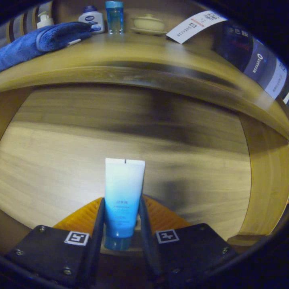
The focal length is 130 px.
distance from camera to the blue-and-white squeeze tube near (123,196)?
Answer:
4.6 in
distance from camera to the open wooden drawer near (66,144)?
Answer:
6.4 in
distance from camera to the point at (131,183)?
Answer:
4.7 in
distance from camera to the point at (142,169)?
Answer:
4.8 in
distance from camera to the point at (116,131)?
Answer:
7.3 in
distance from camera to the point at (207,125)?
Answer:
8.7 in
